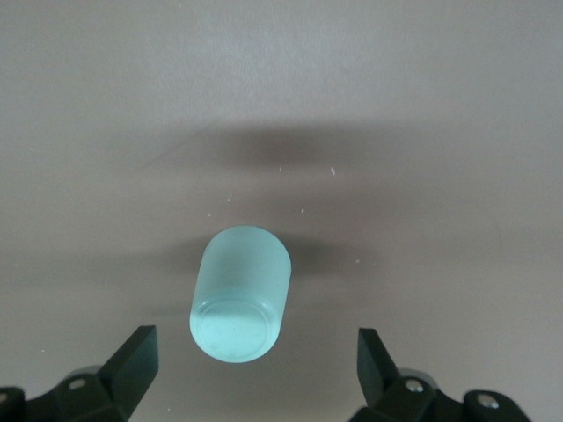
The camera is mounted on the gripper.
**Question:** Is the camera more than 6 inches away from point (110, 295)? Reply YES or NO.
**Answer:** YES

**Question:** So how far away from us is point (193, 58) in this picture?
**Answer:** About 23.4 centimeters

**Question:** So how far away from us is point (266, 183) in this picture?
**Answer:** About 26.3 centimeters

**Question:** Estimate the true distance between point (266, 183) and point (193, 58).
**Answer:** About 10.1 centimeters

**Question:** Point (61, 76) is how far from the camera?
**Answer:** About 23.7 centimeters

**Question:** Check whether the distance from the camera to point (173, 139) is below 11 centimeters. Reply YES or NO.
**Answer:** NO

